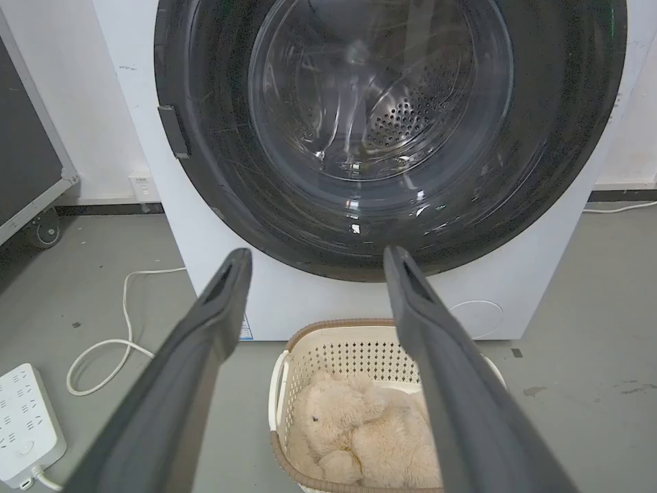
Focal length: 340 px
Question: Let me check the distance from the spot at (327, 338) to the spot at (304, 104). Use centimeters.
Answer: 36.3 cm

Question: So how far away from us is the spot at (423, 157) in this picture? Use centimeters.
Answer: 46.5 cm

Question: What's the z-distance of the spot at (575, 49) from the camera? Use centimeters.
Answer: 31.7 cm

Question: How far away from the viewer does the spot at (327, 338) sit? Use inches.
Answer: 22.0 in

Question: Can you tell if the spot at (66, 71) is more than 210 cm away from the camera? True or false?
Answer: False

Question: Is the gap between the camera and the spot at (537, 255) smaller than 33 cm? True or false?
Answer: False

